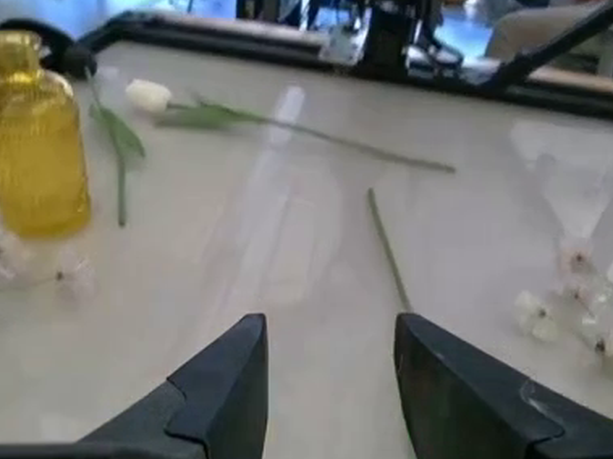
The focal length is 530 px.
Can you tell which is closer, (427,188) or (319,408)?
(319,408)

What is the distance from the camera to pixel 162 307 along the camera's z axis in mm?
320

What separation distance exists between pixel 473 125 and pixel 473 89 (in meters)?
0.088

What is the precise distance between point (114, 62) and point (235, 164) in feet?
0.911

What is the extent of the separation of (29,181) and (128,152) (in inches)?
5.67

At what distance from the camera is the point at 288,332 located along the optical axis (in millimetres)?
318

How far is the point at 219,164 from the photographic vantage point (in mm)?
473

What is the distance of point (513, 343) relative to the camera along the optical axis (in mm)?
336

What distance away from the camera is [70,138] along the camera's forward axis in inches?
13.13

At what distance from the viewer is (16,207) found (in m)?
0.339

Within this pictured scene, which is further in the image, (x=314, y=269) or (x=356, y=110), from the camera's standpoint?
(x=356, y=110)

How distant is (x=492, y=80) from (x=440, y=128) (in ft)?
0.466

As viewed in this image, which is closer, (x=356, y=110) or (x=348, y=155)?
(x=348, y=155)

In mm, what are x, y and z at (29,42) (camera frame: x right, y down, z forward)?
(-166, -112, 309)

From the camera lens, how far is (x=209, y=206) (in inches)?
16.36

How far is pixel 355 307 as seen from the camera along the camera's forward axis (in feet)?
1.126

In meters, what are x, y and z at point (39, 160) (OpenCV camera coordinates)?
(-0.170, -0.044, 0.326)

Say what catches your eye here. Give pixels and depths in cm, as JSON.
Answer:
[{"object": "white tulip", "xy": [149, 97], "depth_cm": 50.9}, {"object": "vase", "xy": [33, 138], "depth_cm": 31.8}]
